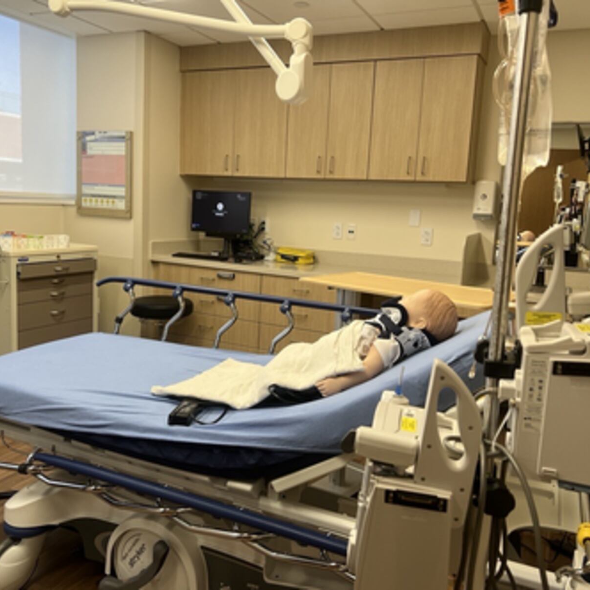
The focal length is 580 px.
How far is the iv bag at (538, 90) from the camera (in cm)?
110.2
